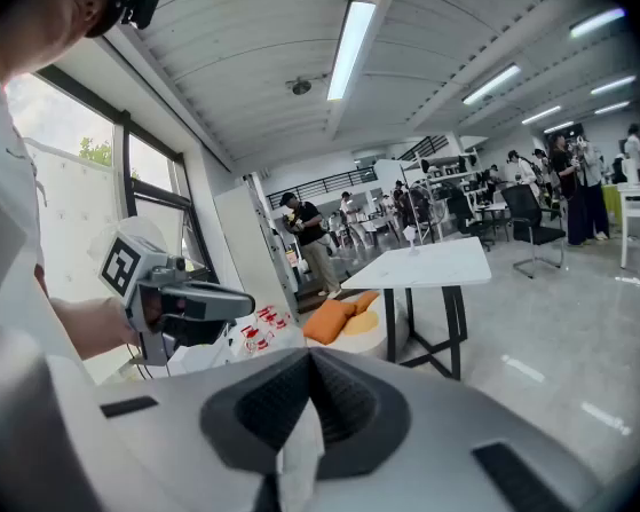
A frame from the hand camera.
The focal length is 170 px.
> distance camera pixel (x=376, y=313)
Answer in m.
Approximately 1.51 m
> Seen from the camera, which is farther off, pixel (x=290, y=142) or pixel (x=160, y=288)?
Pixel (x=290, y=142)
> What is the depth value of pixel (x=298, y=300) (m)?
Approximately 2.88 m
> depth of pixel (x=265, y=223)
Answer in m.
Approximately 2.14 m
> Give me the direct distance from pixel (x=290, y=142) to pixel (x=184, y=155). Answer in m.
Approximately 1.88 m
> Where along the depth axis is pixel (x=311, y=230), counting from the camera (m)?
Approximately 2.58 m
> Looking at this photo, what's the depth of pixel (x=184, y=155) (m)?
Approximately 1.61 m
> Measure pixel (x=298, y=300) to pixel (x=265, y=223), straight line. Answer in m.
Approximately 1.44 m
